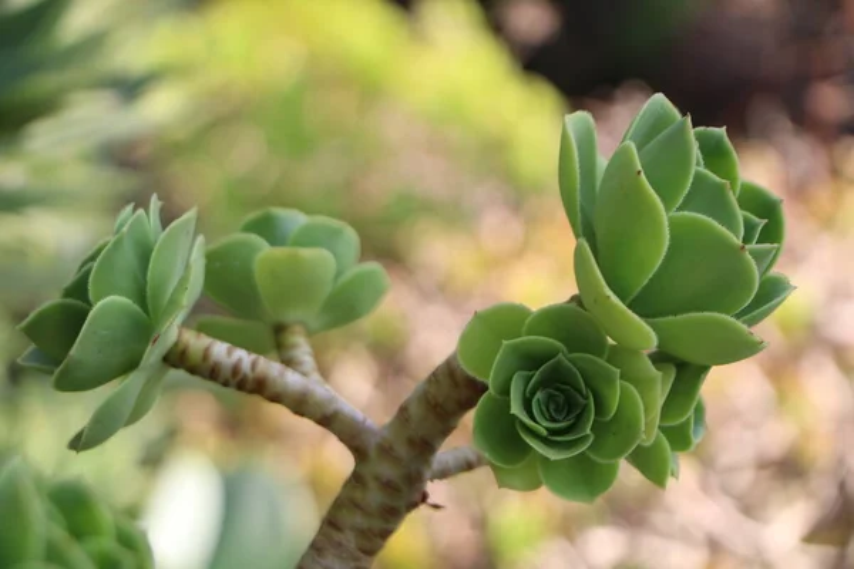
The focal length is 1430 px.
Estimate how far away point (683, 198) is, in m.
0.432
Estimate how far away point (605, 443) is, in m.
0.432
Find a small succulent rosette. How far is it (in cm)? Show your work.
Position in the image: (671, 238)
Edge pixels: (585, 113), (742, 357)
Size in pixels = √((742 − 585)² + (357 − 113)²) = 290 px
Real size ≈ 8.5 cm
Depth = focal length × real size ÷ size in pixels = 1430 × 8.5 ÷ 290 = 41.9 cm
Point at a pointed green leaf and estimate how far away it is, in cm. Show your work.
Position in the image: (628, 225)
Edge pixels: (625, 144), (629, 298)
Size in pixels = √((629 − 625)² + (298 − 144)²) = 154 px
Real size ≈ 4.4 cm
Depth = focal length × real size ÷ size in pixels = 1430 × 4.4 ÷ 154 = 40.9 cm
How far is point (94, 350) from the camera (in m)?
0.421
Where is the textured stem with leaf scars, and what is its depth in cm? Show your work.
Position in the image: (272, 386)
Edge pixels: (175, 343), (375, 434)
Size in pixels = √((375 − 175)² + (434 − 343)²) = 220 px
Real size ≈ 6.7 cm
Depth = focal length × real size ÷ size in pixels = 1430 × 6.7 ÷ 220 = 43.5 cm
